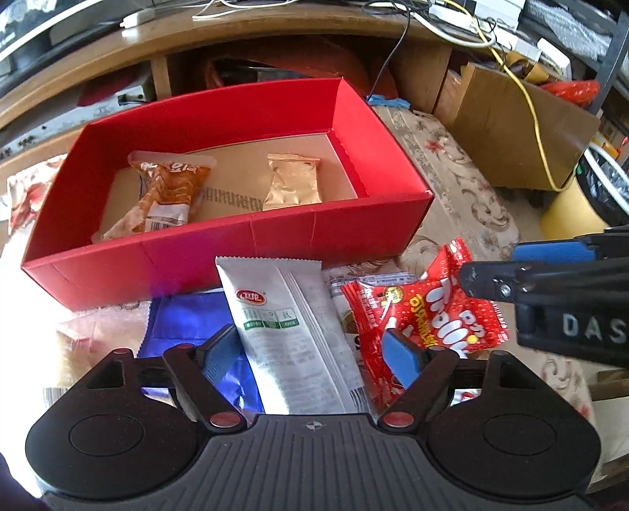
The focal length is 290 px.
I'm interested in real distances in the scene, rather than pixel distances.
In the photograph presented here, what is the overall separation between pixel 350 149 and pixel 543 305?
0.833ft

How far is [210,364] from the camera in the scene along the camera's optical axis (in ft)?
0.330

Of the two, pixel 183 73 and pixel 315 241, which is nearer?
pixel 315 241

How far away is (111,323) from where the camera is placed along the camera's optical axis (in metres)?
0.180

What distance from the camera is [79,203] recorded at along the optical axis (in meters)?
0.199

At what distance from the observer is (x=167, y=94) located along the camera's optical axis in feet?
0.939

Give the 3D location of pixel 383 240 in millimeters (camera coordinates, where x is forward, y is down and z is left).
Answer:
(200, -17, -48)

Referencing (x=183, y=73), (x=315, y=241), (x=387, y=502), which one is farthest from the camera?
(x=183, y=73)

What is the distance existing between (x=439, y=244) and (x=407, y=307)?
0.340 ft

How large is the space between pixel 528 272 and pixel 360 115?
21.2 cm

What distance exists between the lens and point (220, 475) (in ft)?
0.139

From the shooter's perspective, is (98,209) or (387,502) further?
(98,209)

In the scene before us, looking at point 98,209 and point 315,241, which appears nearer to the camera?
point 315,241

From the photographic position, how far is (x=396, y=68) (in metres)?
0.460

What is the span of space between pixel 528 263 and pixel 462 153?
0.882 ft

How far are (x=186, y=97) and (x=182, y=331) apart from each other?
0.219 metres

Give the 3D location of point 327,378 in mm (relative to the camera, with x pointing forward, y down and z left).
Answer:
(135, 55, -7)

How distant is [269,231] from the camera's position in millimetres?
162

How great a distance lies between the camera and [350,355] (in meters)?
0.150

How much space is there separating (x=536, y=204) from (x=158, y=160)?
0.923m

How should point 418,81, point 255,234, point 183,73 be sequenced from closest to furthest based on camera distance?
point 255,234, point 183,73, point 418,81

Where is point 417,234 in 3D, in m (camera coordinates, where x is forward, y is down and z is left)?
(0.243, -0.027, -0.089)

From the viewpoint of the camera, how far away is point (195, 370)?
8.1 cm
